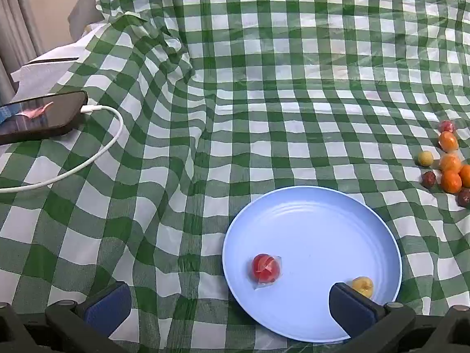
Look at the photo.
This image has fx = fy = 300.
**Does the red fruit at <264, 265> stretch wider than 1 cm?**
Yes.

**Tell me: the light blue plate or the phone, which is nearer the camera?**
The phone.

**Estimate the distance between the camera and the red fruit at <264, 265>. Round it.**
31 cm.

